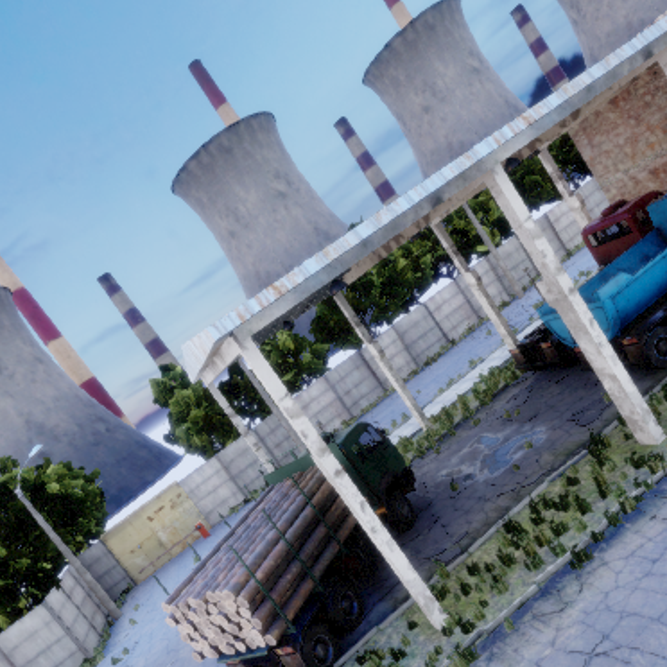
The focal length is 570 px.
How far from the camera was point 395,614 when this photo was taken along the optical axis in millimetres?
13572

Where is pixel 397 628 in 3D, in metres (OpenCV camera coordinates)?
(1.54, 7.24, 13.17)

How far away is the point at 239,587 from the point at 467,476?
31.4 ft

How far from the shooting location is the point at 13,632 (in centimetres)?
2454

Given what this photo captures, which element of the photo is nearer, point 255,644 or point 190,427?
point 255,644

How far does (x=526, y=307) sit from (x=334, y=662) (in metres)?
29.4

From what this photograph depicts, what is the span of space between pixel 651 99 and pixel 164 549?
34.4 m

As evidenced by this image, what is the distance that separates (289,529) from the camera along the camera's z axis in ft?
45.9

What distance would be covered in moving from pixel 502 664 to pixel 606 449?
23.9ft

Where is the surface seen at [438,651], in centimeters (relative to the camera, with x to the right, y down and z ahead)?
(220, 675, 1136)

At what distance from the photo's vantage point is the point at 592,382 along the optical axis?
1998 cm

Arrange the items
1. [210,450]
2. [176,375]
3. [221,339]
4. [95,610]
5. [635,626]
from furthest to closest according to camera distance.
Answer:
[176,375] > [210,450] > [95,610] > [221,339] > [635,626]

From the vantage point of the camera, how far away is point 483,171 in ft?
44.1

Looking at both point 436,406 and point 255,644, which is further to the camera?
point 436,406

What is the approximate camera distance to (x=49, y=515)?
3235 centimetres

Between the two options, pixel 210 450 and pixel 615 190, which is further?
pixel 210 450

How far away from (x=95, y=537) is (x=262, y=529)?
112 feet

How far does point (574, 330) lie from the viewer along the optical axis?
1431 centimetres

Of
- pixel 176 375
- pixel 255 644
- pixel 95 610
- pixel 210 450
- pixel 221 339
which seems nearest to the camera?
pixel 221 339

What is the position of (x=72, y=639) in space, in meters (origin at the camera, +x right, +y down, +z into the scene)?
(-12.50, 14.64, 25.10)

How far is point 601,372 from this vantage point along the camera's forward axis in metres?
14.3

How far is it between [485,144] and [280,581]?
10791mm

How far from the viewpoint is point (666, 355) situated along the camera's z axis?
17.7m
